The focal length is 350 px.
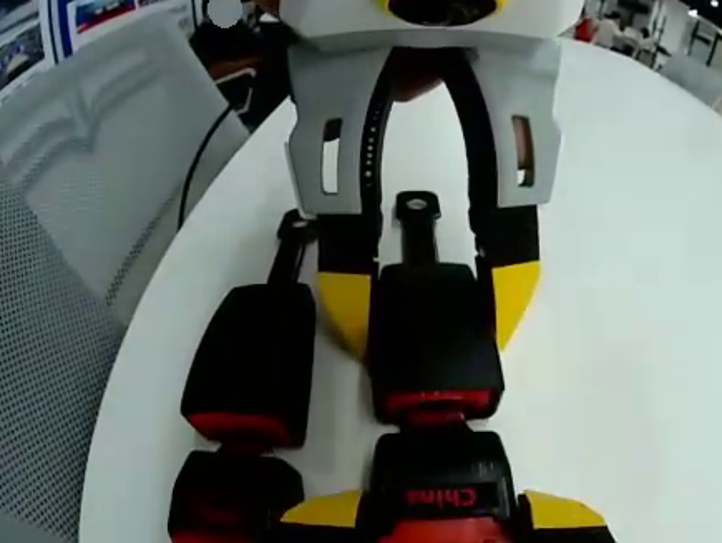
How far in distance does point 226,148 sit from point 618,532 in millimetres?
447

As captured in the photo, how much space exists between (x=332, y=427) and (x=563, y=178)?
0.27 m

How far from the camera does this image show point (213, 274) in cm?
22.1

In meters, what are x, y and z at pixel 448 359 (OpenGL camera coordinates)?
(0.033, -0.034, -0.129)

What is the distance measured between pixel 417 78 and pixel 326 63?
0.04m

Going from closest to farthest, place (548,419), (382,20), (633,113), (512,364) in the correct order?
1. (382,20)
2. (548,419)
3. (512,364)
4. (633,113)

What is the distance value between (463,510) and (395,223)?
0.18 metres

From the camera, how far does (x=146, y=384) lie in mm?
170

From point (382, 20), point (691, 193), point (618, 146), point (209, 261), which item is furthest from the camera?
point (618, 146)

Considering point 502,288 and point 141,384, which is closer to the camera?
point 502,288

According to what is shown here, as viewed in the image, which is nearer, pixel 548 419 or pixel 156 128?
pixel 548 419

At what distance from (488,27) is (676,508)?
0.22m

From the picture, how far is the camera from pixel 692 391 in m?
0.12

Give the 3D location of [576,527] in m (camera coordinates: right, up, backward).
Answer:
(0.053, -0.065, -0.060)

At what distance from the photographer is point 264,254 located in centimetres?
22.6

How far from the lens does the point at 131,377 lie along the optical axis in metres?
0.17

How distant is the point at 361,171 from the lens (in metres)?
0.13

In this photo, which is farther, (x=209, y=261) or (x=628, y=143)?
(x=628, y=143)

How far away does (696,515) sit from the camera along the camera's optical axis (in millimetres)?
78

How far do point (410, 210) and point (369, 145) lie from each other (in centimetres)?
10.1

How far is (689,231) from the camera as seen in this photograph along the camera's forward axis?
0.21 meters

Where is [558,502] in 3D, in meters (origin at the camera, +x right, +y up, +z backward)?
(0.055, -0.067, -0.074)

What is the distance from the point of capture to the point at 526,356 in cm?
15.7
